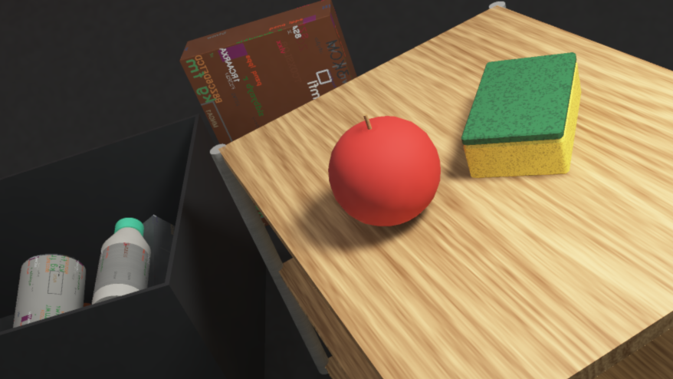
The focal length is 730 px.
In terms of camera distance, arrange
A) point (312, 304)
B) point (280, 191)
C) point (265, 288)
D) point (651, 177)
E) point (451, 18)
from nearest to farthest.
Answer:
point (651, 177)
point (280, 191)
point (312, 304)
point (265, 288)
point (451, 18)

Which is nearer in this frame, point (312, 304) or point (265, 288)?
point (312, 304)

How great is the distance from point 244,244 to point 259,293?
0.062 metres

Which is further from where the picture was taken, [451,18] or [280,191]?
[451,18]

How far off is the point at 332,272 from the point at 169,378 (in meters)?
0.299

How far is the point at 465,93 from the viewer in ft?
1.863

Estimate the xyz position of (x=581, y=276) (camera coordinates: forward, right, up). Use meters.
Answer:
(0.384, 0.128, -0.046)

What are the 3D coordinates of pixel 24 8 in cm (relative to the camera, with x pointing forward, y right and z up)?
(247.2, -105.0, 60.8)

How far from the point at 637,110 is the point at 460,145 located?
118 mm

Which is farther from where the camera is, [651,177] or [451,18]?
[451,18]

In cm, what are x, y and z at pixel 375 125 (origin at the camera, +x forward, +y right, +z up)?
(44.3, 2.4, 3.9)

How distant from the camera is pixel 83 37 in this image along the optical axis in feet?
6.568

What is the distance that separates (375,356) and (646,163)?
20.2 cm

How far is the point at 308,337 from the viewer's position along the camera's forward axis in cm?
74.4

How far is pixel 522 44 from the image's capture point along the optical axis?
0.602 m

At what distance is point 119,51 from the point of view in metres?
1.815

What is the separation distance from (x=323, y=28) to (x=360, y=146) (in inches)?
17.79

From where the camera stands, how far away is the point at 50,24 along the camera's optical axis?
2.219m

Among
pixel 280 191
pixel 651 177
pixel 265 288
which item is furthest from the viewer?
pixel 265 288

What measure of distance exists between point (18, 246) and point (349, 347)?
554 millimetres

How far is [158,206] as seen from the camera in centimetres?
92.5

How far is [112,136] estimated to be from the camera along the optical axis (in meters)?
1.427

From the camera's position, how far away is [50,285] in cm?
75.5
